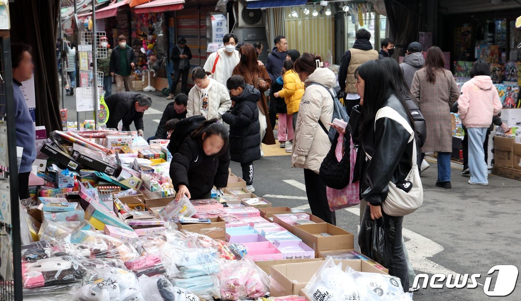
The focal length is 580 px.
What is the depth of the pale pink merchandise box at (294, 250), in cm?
417.2
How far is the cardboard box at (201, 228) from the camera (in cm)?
427.0
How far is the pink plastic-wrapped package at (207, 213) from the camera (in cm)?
480.5
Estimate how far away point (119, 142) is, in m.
7.191
